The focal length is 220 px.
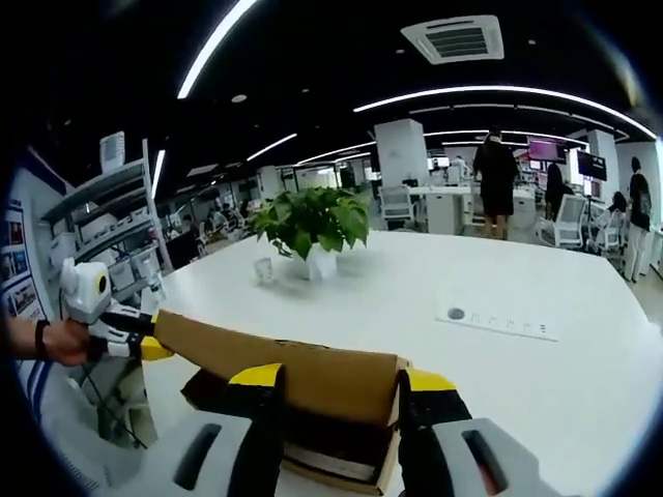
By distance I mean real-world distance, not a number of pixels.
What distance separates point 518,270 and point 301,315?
66.1 centimetres

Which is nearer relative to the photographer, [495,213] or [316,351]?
[316,351]

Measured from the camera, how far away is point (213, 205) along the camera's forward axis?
5275mm

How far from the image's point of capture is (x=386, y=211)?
10.360 feet

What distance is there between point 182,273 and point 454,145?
6761mm

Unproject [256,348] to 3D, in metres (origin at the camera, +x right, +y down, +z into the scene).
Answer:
(-0.057, 0.055, 0.132)

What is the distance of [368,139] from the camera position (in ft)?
16.892

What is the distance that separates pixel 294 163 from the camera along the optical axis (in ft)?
19.156

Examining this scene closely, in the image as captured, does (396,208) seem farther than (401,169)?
No

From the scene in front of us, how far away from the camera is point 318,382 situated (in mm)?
106

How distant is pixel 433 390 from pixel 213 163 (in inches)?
245.51

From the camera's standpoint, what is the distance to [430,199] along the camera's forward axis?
9.143 feet

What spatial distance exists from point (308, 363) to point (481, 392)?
0.969 feet

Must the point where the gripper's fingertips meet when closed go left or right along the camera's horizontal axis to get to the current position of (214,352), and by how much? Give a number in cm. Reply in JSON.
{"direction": "left", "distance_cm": 10.9}

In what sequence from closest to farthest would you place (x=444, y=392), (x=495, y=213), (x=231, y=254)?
(x=444, y=392)
(x=231, y=254)
(x=495, y=213)

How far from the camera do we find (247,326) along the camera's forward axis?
1.690 feet

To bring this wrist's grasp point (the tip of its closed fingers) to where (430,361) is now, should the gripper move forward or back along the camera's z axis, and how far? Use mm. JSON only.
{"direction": "forward", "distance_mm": 202}

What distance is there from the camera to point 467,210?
2.737m

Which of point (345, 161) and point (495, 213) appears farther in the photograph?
point (345, 161)

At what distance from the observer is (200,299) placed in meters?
0.711

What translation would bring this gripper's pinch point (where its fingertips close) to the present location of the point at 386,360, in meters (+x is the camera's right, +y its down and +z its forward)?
(0.012, -0.007, -0.024)

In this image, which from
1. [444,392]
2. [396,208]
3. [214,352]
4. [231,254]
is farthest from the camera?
[396,208]

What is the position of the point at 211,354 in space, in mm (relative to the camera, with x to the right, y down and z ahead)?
(-101, 69, 140)

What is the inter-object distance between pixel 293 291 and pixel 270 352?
1.801 ft

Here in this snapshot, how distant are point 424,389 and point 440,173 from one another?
5.650 metres

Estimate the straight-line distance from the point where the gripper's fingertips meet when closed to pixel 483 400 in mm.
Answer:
262

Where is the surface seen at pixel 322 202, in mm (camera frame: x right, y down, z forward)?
(-53, -185, 614)
